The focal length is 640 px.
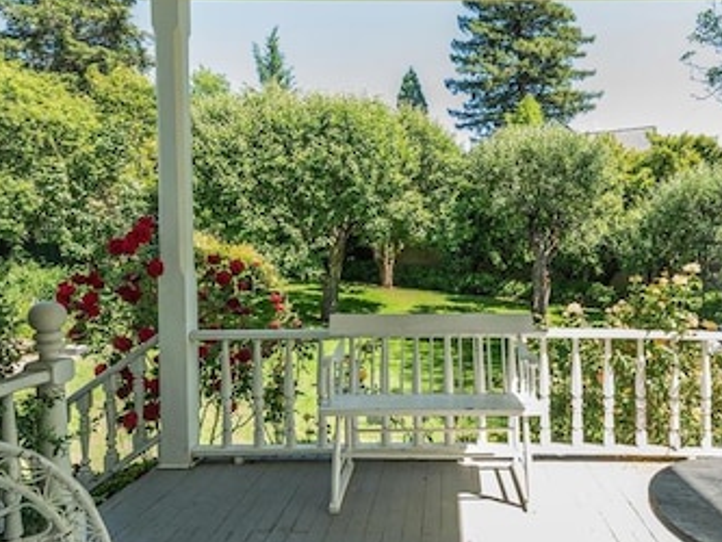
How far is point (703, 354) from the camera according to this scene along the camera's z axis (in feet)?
10.5

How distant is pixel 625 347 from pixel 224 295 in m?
2.44

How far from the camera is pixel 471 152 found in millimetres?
8472

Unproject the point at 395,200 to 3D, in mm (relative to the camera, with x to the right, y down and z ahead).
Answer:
(458, -869, 7833)

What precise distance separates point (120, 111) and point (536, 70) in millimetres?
10205

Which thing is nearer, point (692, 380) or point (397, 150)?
point (692, 380)

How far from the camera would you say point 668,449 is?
10.6 ft

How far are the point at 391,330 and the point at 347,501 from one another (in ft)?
2.76

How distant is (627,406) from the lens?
3.62 meters

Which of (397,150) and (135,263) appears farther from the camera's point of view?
(397,150)

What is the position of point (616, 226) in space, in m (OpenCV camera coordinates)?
(3.49, -0.60, 8.29)

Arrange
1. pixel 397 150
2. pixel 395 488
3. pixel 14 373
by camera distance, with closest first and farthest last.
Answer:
pixel 14 373 < pixel 395 488 < pixel 397 150

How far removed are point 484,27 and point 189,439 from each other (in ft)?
51.8

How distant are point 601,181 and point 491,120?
32.0 ft

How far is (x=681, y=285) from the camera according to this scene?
3395 millimetres

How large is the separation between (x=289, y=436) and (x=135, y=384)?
2.95 feet

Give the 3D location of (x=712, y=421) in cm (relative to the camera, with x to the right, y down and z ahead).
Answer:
(199, 85, 339)

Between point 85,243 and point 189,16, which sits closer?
point 189,16

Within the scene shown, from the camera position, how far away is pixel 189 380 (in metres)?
3.44

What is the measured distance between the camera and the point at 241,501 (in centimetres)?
298

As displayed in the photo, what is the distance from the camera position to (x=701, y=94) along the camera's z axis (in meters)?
8.08

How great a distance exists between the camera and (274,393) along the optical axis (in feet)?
12.9

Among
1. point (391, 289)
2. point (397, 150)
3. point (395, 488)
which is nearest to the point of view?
point (395, 488)
